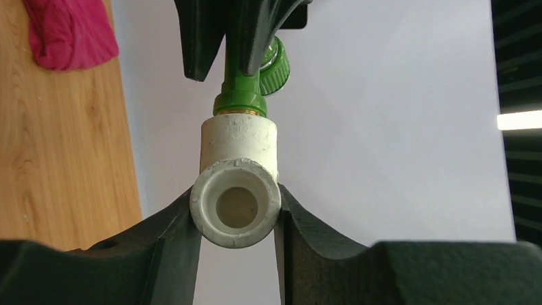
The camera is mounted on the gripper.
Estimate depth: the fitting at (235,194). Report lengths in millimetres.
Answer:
122 mm
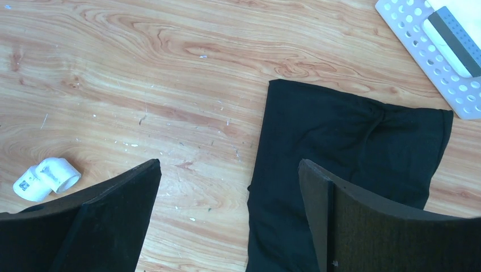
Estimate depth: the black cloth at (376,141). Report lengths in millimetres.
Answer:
288 mm
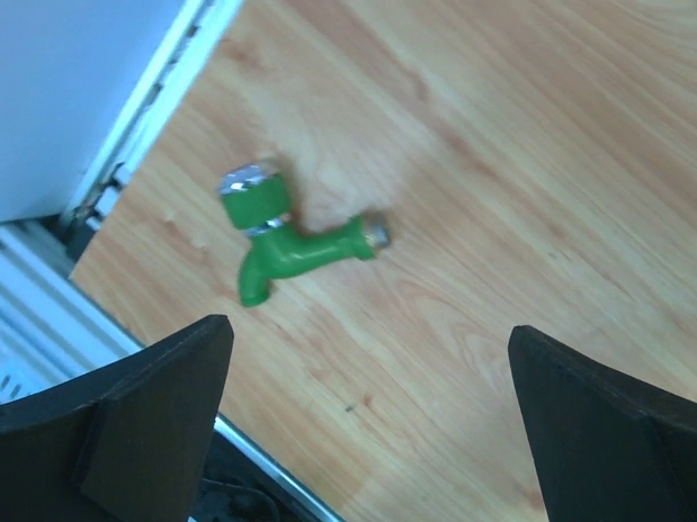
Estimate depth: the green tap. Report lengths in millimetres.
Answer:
287 mm
